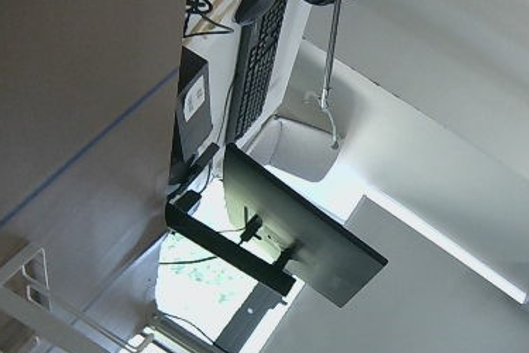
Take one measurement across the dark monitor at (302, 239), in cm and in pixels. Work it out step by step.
Physical size ≈ 31.2 cm
Edge pixels: (222, 180), (363, 284)
Size in pixels = √((363 − 222)² + (284 − 180)²) = 175 px
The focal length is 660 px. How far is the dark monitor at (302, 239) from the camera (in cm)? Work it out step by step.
Distance = focal length × physical size / size in pixels = 660 × 31.2 / 175 = 117.7 cm
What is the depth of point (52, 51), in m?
0.527
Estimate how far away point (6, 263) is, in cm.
66.4
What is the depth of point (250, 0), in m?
1.118
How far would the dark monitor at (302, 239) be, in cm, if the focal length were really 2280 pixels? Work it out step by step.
Distance = focal length × physical size / size in pixels = 2280 × 31.2 / 175 = 406.5 cm
